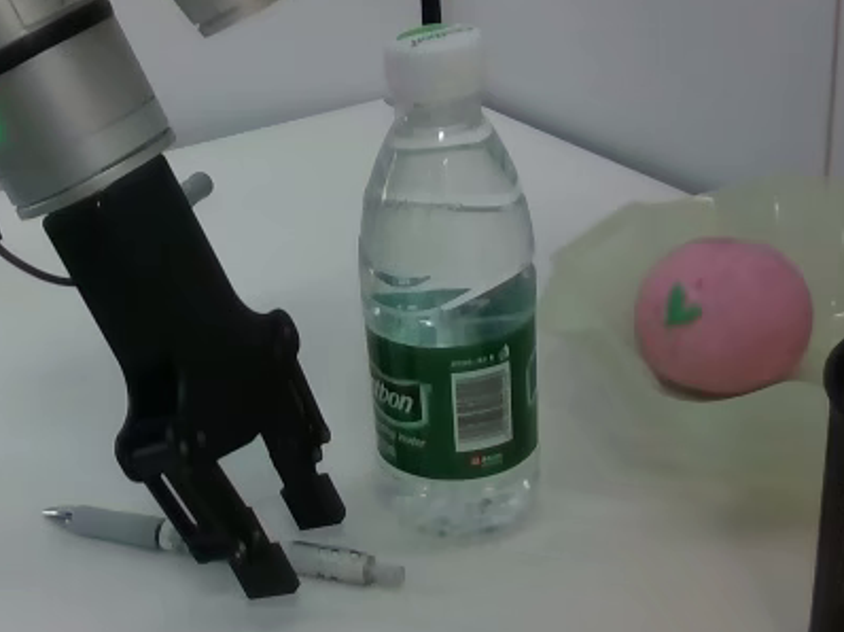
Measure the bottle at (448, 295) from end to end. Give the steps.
Physical span ≈ 17.8 cm
Opposite edges: (444, 26), (452, 535)
Span in pixels = √((452 − 444)² + (535 − 26)²) = 509 px
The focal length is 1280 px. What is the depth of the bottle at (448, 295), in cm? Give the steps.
Depth = focal length × physical span / span in pixels = 1280 × 17.8 / 509 = 44.8 cm
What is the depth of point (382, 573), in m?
0.460
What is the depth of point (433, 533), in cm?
47.0
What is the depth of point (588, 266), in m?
0.549
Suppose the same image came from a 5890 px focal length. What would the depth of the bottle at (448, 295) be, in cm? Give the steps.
Depth = focal length × physical span / span in pixels = 5890 × 17.8 / 509 = 206.0 cm
